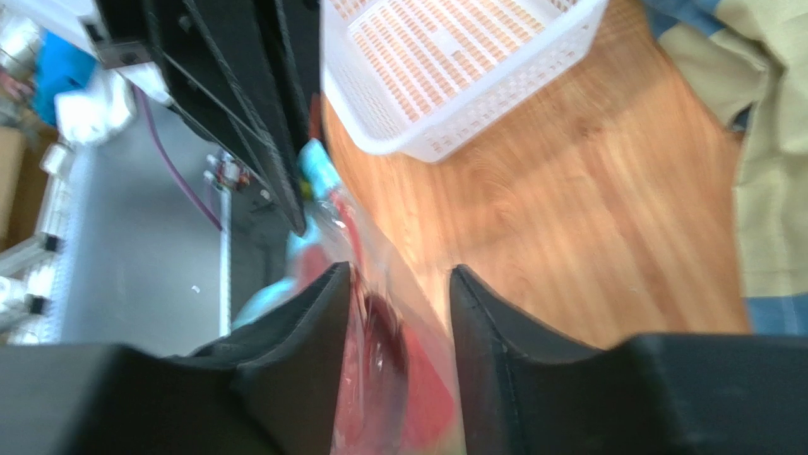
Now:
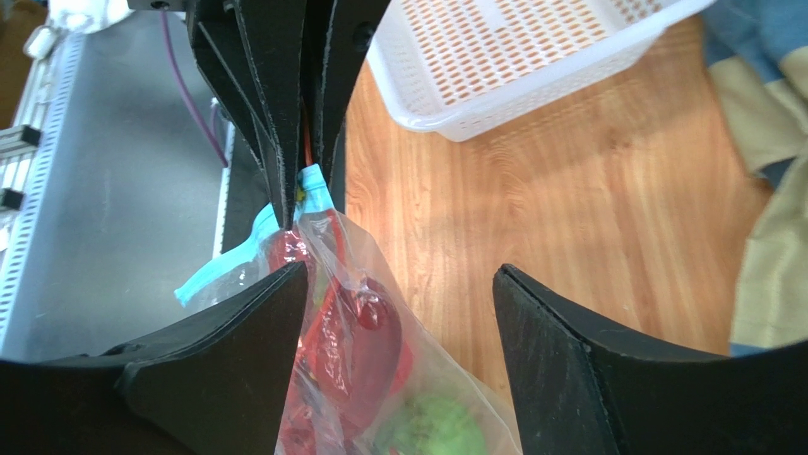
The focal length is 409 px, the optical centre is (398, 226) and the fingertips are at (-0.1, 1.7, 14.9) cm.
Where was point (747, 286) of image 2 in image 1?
[746, 235]
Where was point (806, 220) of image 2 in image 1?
[786, 155]
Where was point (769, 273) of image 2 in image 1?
[766, 217]
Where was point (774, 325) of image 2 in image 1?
[787, 270]
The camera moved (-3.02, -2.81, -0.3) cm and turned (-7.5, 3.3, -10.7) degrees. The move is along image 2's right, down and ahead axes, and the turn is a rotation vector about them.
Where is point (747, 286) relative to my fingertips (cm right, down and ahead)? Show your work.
Match in image 1: (746, 235)
Lens distortion: small
With the camera's turn undone = (746, 235) rotated by (7.5, -3.3, 10.7) degrees = (704, 242)
Parallax in y = 242 - 286 = -44 px
Pixels from centre = 242 - 226 = 16 px
Depth = (focal length · move down - pixels from centre · move ahead) / parallax = (409 · (-2.81) - 16 · (-0.3)) / (-44) = (-1149.29 - (-4.8)) / (-44) = -1144.49 / (-44) = 26.0 cm
Right of the camera ≈ 22.5 cm
Down from the camera ≈ 3.9 cm
From the fingertips = (right, down, depth) - fingertips = (22.5, 3.9, 26.0) - (-0.1, 1.7, 14.9) = (22.6, 2.2, 11.1) cm
Is that point where the fingertips would close? no
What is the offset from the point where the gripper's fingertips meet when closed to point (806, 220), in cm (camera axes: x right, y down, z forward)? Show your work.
Match in image 1: (786, 155)
Lens distortion: small
With the camera's turn undone = (786, 155) rotated by (7.5, -3.3, 10.7) degrees = (761, 174)
Parallax in y = 174 - 220 = -46 px
Pixels from centre = 174 - 226 = -52 px
Depth = (focal length · move down - pixels from centre · move ahead) / parallax = (409 · (-2.81) - (-52) · (-0.3)) / (-46) = (-1149.29 - 15.6) / (-46) = -1164.89 / (-46) = 25.3 cm
Right of the camera ≈ 25.5 cm
Down from the camera ≈ -0.4 cm
From the fingertips = (right, down, depth) - fingertips = (25.5, -0.4, 25.3) - (-0.1, 1.7, 14.9) = (25.6, -2.1, 10.4) cm
Is that point where the fingertips would close? no
